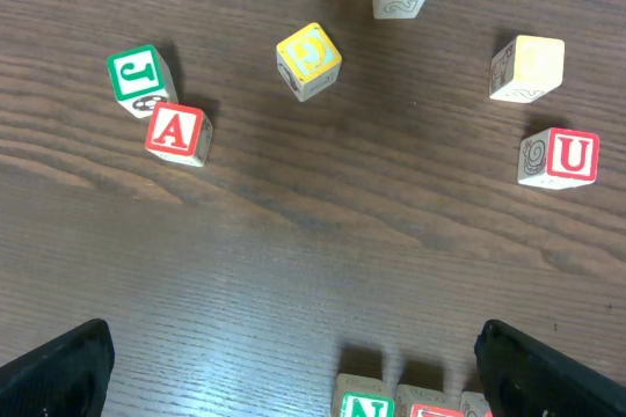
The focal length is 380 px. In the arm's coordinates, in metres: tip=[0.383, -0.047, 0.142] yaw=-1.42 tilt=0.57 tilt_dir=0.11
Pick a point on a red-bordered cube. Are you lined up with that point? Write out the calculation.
Red-bordered cube: at (179, 134)
Where the gripper would land: (284, 286)
Offset right in the image ≈ -0.064 m
Offset up in the image ≈ 0.091 m
Image right, in the arm's axes = (cos(yaw), sin(yaw)) = (cos(-1.42), sin(-1.42)) = (0.150, -0.989)
Image up, in the arm's axes = (-sin(yaw), cos(yaw)) = (0.989, 0.150)
Move = offset right × image right + offset up × image up = -0.064 × (0.150, -0.989) + 0.091 × (0.989, 0.150) = (0.080, 0.077) m
Goal = tip + move = (0.383, -0.047) + (0.080, 0.077) = (0.463, 0.030) m
Length of the move = √(0.080² + 0.077²) = 0.111 m
Lined up (within 0.02 m)? 0.111 ≥ 0.02, so no
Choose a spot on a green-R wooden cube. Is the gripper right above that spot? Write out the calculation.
Green-R wooden cube: at (138, 67)
Where the gripper would land: (284, 286)
Offset right in the image ≈ -0.090 m
Offset up in the image ≈ 0.132 m
Image right, in the arm's axes = (cos(yaw), sin(yaw)) = (cos(-1.42), sin(-1.42)) = (0.150, -0.989)
Image up, in the arm's axes = (-sin(yaw), cos(yaw)) = (0.989, 0.150)
Move = offset right × image right + offset up × image up = -0.090 × (0.150, -0.989) + 0.132 × (0.989, 0.150) = (0.117, 0.109) m
Goal = tip + move = (0.383, -0.047) + (0.117, 0.109) = (0.500, 0.062) m
Length of the move = √(0.117² + 0.109²) = 0.160 m
Lined up (within 0.02 m)? 0.160 ≥ 0.02, so no
